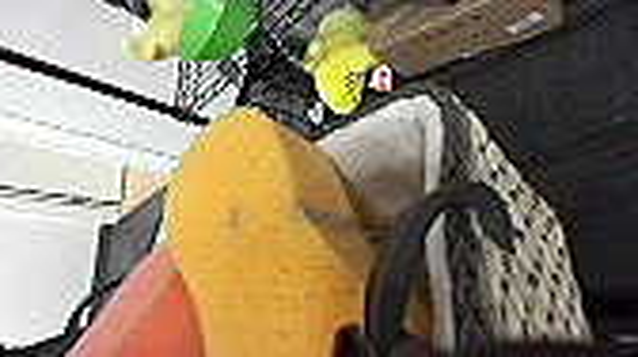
<question>Depth ordering question: pixel column 146, row 187 in front of pixel column 632, row 138 relative to the camera? Write 1 for yes and 0 for no.</question>
<answer>0</answer>
<question>So is pixel column 427, row 62 further from the camera than 0.42 meters, would you say? Write 1 for yes and 0 for no.</question>
<answer>1</answer>
<question>I want to know how far pixel column 624, row 47 is from pixel column 146, row 187.</question>
<answer>2.765 meters</answer>
<question>Give me the range from the camera to pixel column 150, row 77.</question>
<answer>1.323 meters</answer>
<question>Estimate depth: pixel column 609, row 20.</question>
<answer>0.708 meters</answer>
<question>Could you estimate how far pixel column 624, row 47 is from the camera?</question>
<answer>0.681 meters</answer>
<question>Find the distance between pixel column 636, row 195 and the camera.</question>
<answer>0.630 meters</answer>
